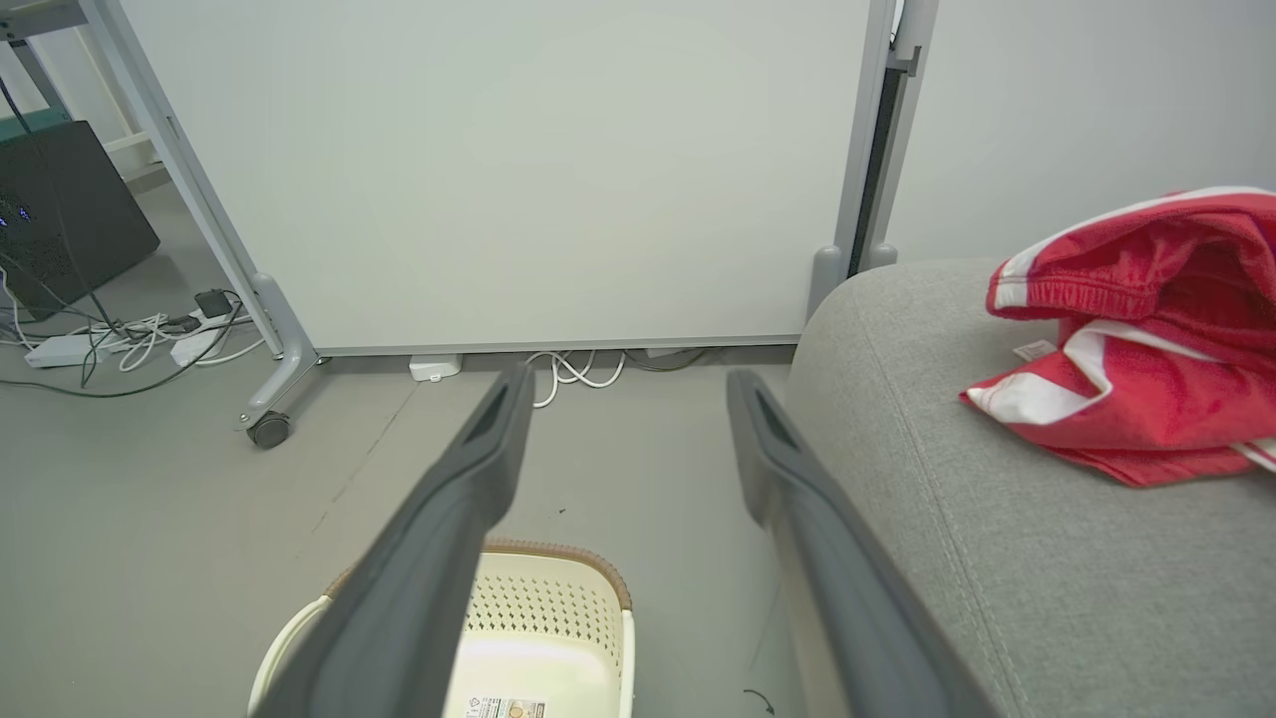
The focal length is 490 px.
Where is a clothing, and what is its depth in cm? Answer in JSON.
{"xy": [1144, 402], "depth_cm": 21.6}
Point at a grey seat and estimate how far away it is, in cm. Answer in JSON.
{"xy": [1097, 581], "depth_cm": 20.3}
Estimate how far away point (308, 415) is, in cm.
89.7
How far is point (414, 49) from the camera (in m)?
0.611
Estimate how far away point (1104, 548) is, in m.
0.212
